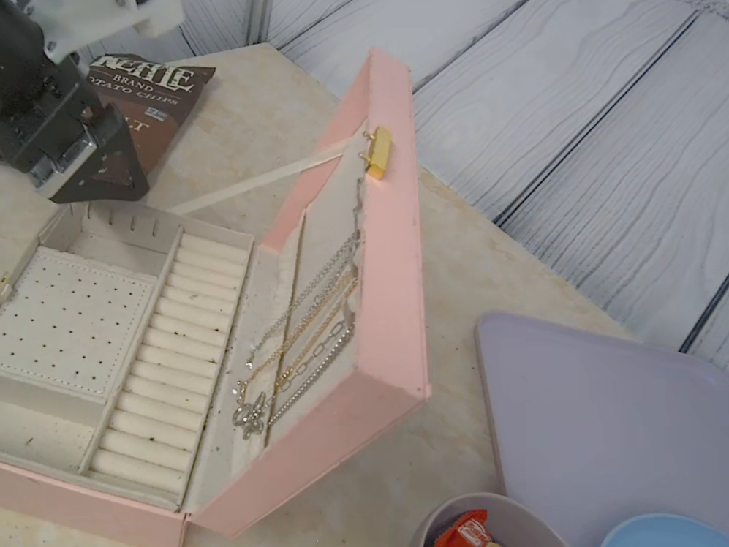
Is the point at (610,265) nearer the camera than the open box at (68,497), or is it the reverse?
The open box at (68,497)
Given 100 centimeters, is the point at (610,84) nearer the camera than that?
Yes
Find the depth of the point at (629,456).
Roughly 48.6 centimeters
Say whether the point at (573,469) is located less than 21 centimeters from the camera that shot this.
No
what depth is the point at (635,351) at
Roughly 56.8 centimeters
